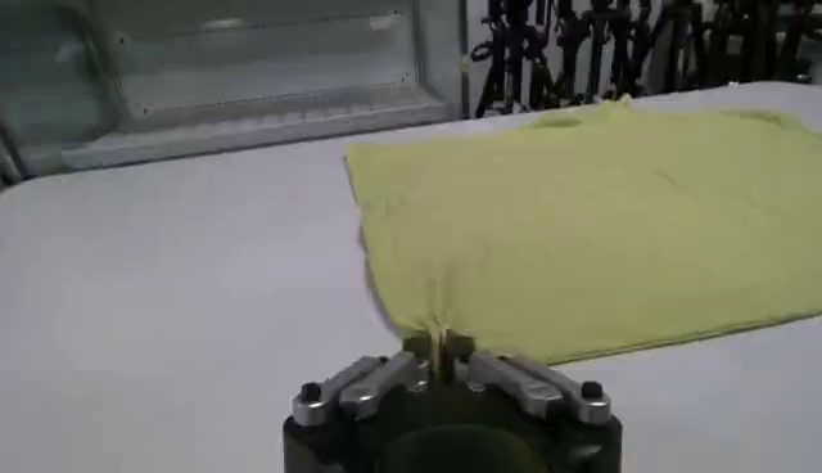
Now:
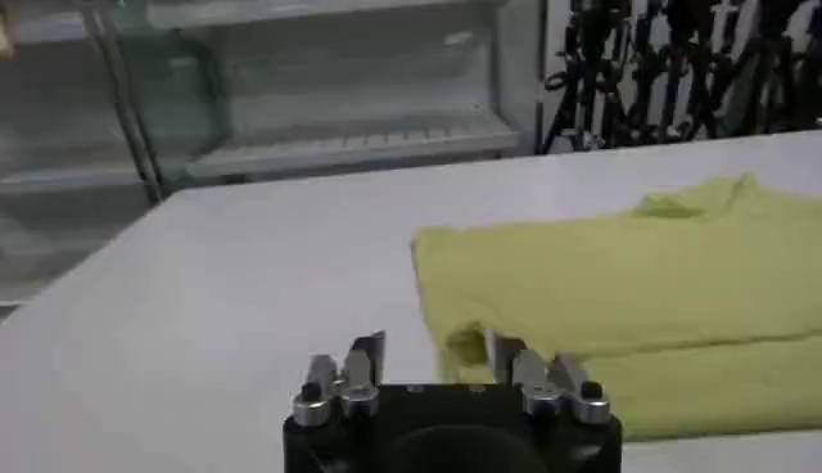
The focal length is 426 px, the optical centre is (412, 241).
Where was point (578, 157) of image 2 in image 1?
[504, 118]
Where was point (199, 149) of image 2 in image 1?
[83, 137]
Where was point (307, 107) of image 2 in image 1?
[215, 86]
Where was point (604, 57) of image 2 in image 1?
[528, 23]
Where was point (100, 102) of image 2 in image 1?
out of view
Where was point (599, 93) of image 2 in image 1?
[525, 60]
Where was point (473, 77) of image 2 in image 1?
[396, 49]
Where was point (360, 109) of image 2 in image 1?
[275, 87]
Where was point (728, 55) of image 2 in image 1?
[646, 22]
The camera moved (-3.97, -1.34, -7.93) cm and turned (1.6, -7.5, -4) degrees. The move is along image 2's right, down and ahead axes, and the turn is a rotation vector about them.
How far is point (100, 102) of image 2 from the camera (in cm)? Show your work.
Same point in image 1: out of view, so can't triangulate
Depth ≈ 136.0 cm
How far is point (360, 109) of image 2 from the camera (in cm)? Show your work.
Same point in image 1: (275, 87)
Lens distortion: small
Without the rotation = (275, 87) rotated by (-1.6, 7.5, 4) degrees = (345, 98)
Shift in x = 345 - 360 = -15 px
Pixels from centre = 345 - 412 = -67 px
Depth = (focal length × move right - pixels from centre × move ahead) / shift = (426 × (-3.97) - (-67) × (-7.93)) / (-15) = (-1691.22 - 531.31) / (-15) = -2222.53 / (-15) = 148.2 cm
